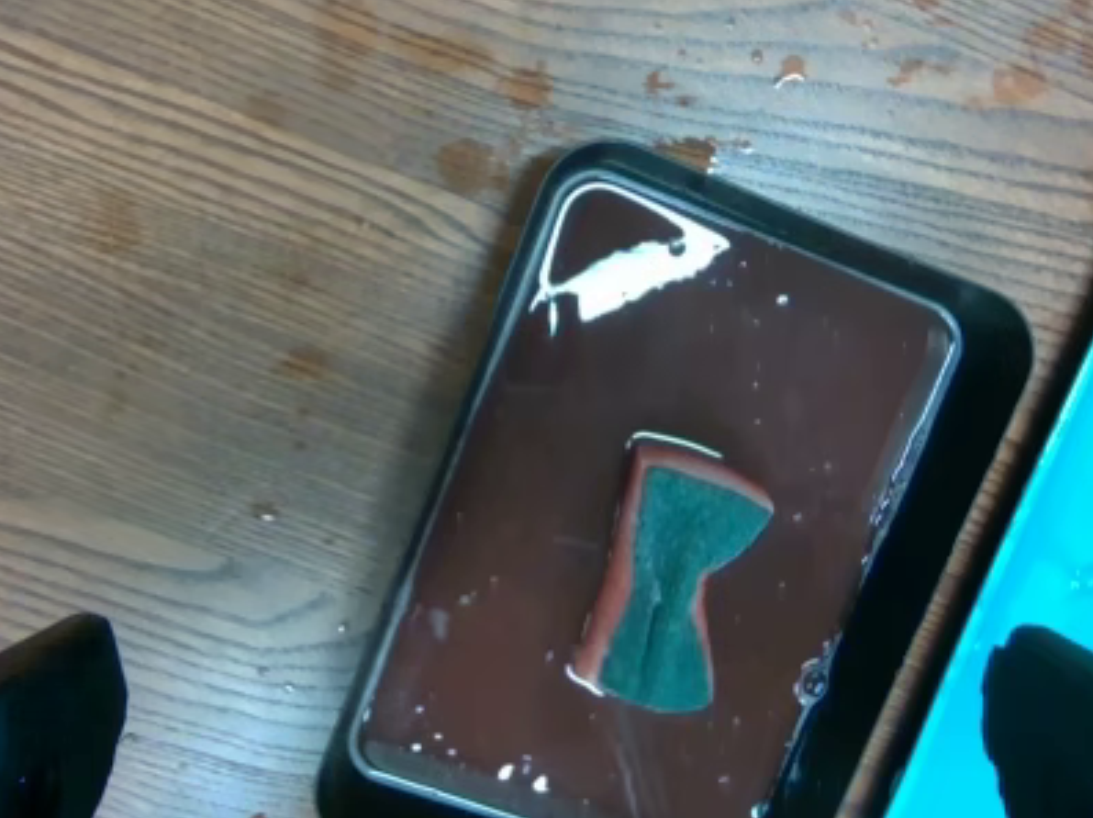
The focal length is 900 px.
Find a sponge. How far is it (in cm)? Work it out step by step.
Position in the image: (697, 510)
Edge pixels: (638, 706), (709, 457)
Size in pixels = sqrt((709 - 638)^2 + (706 - 457)^2) = 259 px
Physical size: about 10.0 cm
Depth = focal length * physical size / size in pixels = 900 * 10.0 / 259 = 34.7 cm
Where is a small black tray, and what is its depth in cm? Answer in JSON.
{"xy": [863, 667], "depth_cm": 35.0}
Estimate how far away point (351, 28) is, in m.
0.33
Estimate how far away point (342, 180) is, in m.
0.33
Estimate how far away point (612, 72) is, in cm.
33.4
